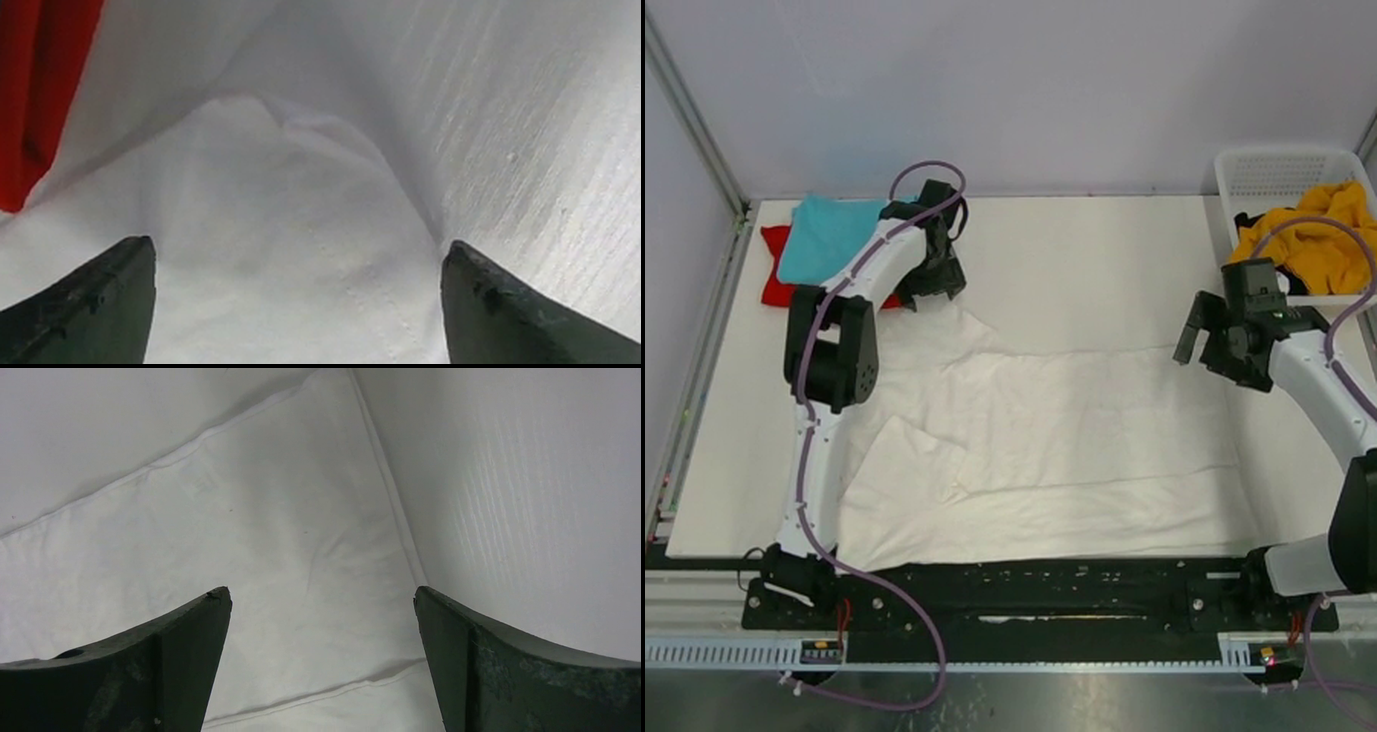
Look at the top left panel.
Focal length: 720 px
lens-to-point (334, 251) distance: 0.158m.
range delta point (306, 80) minus point (49, 358): 0.052m.
nearest pick (point (339, 226), point (194, 8)): Point (194, 8).
camera proximity point (37, 38) vs point (337, 355): Point (37, 38).
point (37, 38) ↔ point (334, 251) distance: 0.075m.
